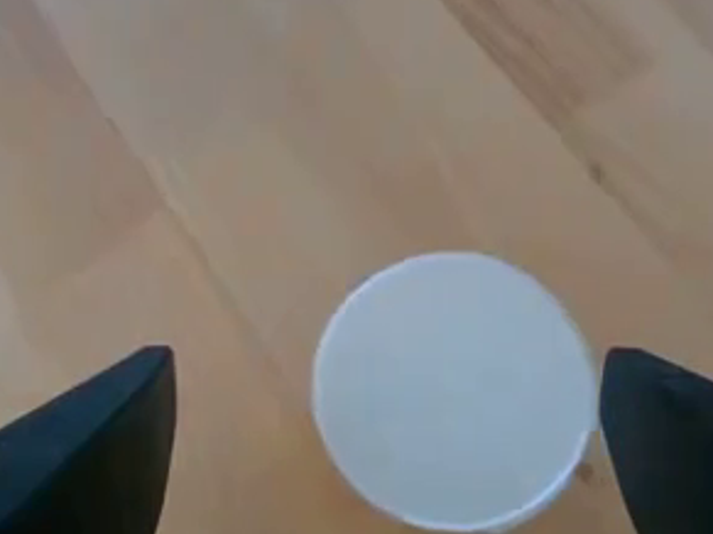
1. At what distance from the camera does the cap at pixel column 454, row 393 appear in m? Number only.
0.132
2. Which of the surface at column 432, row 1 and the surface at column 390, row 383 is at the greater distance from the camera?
surface at column 432, row 1
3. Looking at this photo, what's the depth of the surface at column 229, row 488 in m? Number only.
0.190
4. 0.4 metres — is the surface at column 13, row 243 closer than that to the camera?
yep
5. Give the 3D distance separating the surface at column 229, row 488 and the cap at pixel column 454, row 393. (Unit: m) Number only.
0.081
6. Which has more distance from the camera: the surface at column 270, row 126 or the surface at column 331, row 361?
surface at column 270, row 126
